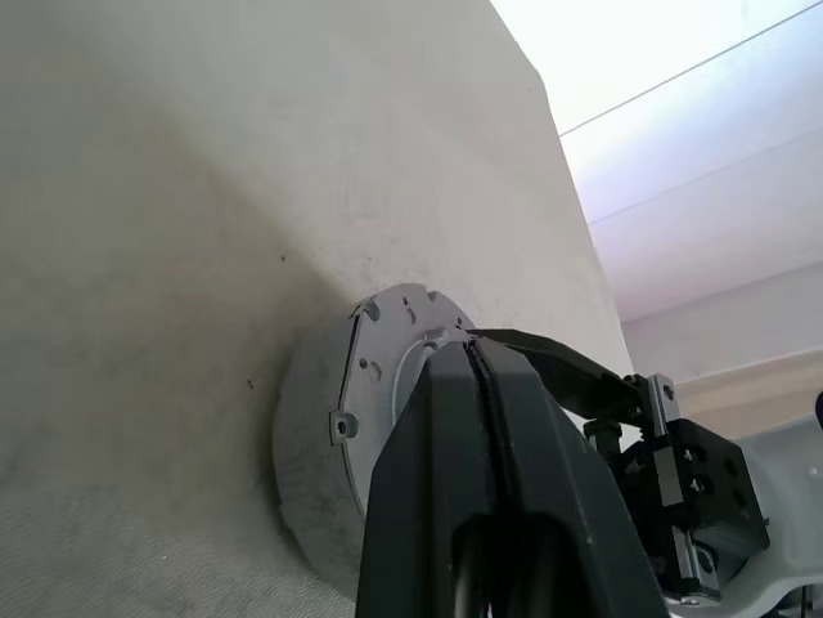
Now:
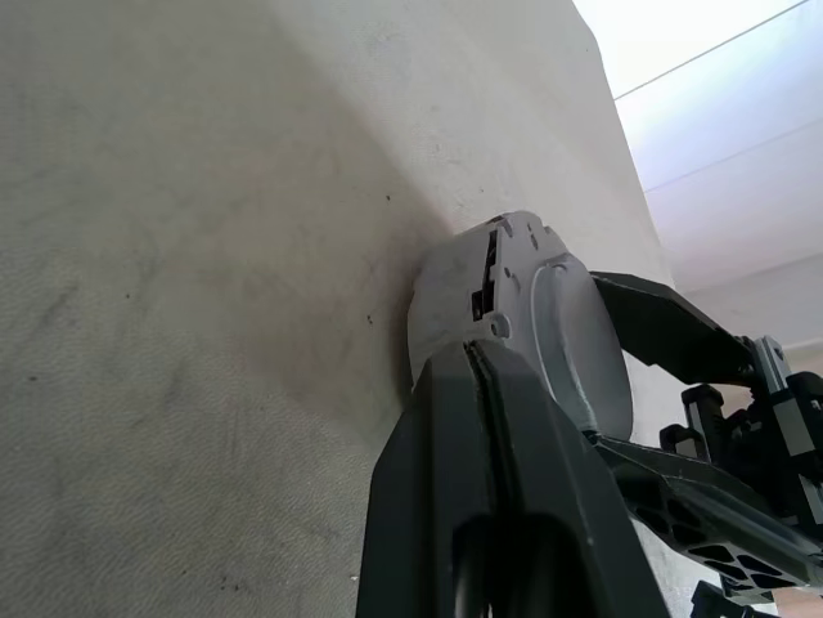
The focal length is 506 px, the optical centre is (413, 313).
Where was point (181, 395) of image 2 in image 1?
[14, 483]
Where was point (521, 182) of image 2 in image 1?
[444, 227]
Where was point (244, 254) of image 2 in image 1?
[104, 332]
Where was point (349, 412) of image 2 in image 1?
[217, 480]
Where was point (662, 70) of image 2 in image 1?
[609, 105]
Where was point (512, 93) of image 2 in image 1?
[440, 139]
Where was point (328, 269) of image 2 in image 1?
[203, 338]
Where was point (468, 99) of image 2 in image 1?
[386, 150]
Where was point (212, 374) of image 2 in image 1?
[55, 457]
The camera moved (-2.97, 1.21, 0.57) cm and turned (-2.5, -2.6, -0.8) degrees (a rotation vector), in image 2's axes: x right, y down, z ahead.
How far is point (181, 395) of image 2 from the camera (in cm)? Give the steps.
In image 1: (14, 483)
Lens distortion: too large to triangulate
Depth ~ 9.6 cm
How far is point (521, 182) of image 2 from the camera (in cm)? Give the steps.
In image 1: (444, 227)
Lens distortion: small
Without the rotation = (444, 227) rotated by (2.5, 2.6, 0.8) degrees = (469, 204)
Parallax in x = 469 - 521 = -52 px
Pixels from centre = 469 - 413 = 56 px
Depth = (focal length * move right - pixels from centre * move ahead) / parallax = (506 * (-2.97) - 56 * 0.57) / (-52) = (-1502.82 - 31.92) / (-52) = -1534.74 / (-52) = 29.5 cm
